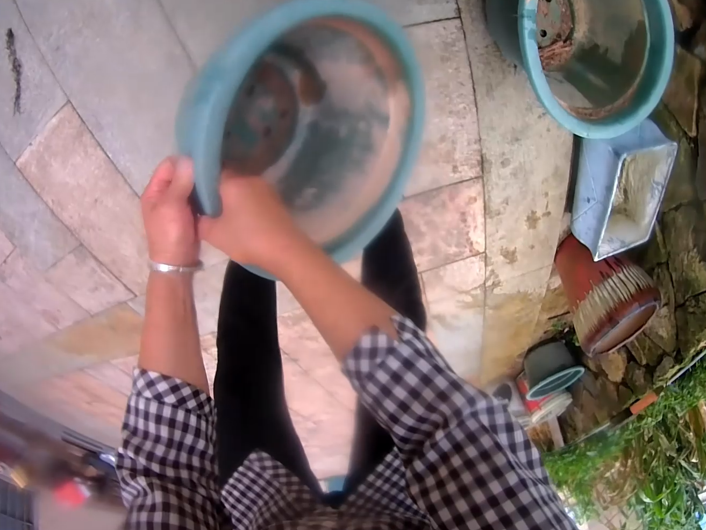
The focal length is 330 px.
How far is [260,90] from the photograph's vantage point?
1.661 ft

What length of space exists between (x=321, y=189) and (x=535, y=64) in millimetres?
431

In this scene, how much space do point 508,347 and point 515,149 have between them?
114.3 cm

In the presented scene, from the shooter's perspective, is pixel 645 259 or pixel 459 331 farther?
pixel 459 331

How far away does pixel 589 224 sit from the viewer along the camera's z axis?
754 millimetres

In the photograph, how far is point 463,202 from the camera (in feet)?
2.680

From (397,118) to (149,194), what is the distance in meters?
0.397

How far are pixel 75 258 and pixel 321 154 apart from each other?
803 mm

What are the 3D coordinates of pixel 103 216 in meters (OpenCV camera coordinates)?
(-0.651, -0.132, 0.681)

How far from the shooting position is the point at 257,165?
0.604 metres

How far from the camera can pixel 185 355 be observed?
10.98 inches

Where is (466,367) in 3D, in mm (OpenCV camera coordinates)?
(609, 544, 1641)

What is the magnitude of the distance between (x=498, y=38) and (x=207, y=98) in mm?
572

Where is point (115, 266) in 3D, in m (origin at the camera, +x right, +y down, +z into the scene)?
(-0.710, -0.001, 0.806)

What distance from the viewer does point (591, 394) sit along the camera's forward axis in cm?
141.5

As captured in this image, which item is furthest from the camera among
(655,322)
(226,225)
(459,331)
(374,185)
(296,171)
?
(459,331)

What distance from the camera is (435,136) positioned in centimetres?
67.8

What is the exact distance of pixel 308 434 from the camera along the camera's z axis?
6.558 ft

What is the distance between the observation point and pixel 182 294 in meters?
0.292

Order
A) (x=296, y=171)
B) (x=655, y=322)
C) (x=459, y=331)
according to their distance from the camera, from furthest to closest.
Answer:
(x=459, y=331) > (x=655, y=322) > (x=296, y=171)

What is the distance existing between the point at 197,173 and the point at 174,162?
0.029 meters

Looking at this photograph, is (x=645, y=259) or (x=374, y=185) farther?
(x=645, y=259)

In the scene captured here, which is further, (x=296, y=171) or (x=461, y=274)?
(x=461, y=274)
